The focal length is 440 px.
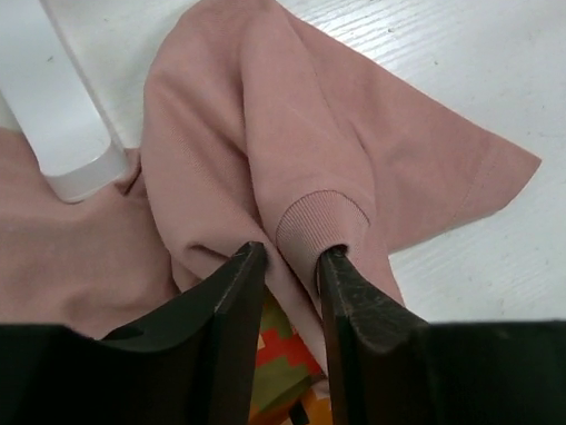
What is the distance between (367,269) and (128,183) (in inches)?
3.96

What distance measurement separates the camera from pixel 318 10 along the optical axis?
8.16 inches

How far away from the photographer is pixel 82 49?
7.78 inches

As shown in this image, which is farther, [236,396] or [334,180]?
[334,180]

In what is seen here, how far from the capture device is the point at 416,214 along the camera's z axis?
0.656 feet

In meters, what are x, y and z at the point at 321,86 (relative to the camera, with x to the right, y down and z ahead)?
(0.018, -0.057, 0.195)

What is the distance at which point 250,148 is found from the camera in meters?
0.159

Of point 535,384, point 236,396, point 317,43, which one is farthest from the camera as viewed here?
point 317,43

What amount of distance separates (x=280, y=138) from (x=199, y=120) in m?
0.035

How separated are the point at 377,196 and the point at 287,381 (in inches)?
3.68

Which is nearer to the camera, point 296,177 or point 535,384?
point 535,384

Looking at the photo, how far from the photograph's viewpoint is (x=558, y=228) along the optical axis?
21.7cm

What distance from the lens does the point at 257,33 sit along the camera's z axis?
0.580 feet

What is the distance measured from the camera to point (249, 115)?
0.163 metres

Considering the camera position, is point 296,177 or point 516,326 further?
point 296,177

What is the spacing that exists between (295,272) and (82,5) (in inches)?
6.11

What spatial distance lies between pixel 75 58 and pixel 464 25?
18.6cm

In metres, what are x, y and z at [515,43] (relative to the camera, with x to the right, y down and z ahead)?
(0.120, -0.087, 0.216)

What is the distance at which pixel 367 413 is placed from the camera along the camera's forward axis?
0.193ft

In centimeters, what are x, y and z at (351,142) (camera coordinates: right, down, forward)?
(2.9, -2.9, 18.0)

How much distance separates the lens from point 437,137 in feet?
0.661

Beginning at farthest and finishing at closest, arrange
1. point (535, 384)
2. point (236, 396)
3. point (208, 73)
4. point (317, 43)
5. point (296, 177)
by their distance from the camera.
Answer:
point (317, 43), point (208, 73), point (296, 177), point (236, 396), point (535, 384)

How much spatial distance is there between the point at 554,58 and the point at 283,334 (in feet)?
0.651
